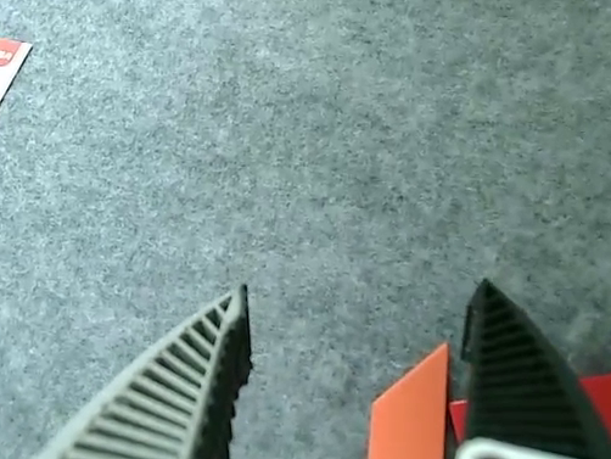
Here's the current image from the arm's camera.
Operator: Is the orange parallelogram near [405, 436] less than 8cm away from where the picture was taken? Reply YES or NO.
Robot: NO.
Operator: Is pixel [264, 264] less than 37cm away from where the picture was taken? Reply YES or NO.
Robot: YES.
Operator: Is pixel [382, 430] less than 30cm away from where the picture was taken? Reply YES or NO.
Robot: YES.
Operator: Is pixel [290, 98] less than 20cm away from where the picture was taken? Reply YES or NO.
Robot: NO.
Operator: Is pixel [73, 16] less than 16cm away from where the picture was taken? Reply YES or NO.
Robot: NO.
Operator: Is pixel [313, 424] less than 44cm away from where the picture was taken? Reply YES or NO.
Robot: YES.
